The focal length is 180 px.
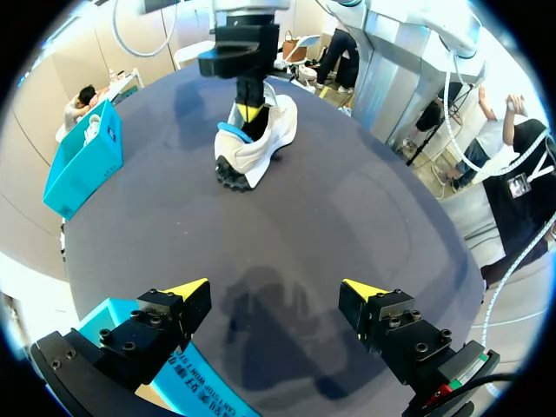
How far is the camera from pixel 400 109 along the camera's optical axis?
55.3cm

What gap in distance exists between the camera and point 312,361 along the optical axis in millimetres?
222

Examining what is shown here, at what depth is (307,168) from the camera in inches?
14.98

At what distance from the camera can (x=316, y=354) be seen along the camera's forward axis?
0.228 meters

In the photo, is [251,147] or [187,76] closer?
[251,147]

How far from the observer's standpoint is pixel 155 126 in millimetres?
452

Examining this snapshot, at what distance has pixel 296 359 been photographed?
22.4 centimetres

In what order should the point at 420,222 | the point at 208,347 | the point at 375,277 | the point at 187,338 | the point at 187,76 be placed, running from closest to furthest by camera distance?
the point at 187,338
the point at 208,347
the point at 375,277
the point at 420,222
the point at 187,76

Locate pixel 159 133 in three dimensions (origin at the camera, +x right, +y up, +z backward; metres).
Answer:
(-0.352, 0.239, -0.435)

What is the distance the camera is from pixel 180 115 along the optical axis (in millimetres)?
469

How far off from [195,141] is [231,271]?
0.335 metres

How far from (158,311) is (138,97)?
1.016m

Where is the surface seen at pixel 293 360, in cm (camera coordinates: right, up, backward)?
(2.7, -23.7, -22.3)

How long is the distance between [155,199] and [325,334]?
422 mm

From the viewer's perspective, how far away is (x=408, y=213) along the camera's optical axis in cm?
34.4

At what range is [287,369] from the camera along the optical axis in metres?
0.215

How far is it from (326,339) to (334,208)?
240mm

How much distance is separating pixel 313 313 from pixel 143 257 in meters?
0.327

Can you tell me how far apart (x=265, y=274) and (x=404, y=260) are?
0.277m

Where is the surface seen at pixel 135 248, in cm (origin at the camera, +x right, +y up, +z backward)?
(-28.5, -7.2, -28.9)

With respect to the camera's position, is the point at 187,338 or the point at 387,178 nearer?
the point at 187,338

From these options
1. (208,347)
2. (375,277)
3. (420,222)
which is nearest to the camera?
(208,347)

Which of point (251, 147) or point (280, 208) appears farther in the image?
point (280, 208)
